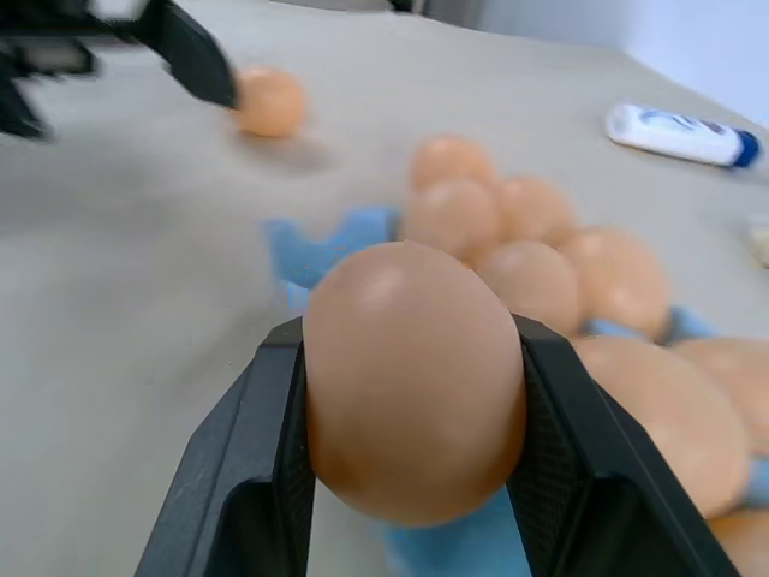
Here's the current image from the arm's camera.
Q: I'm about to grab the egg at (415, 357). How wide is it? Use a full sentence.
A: The physical width of the egg at (415, 357) comes out to 1.3 in.
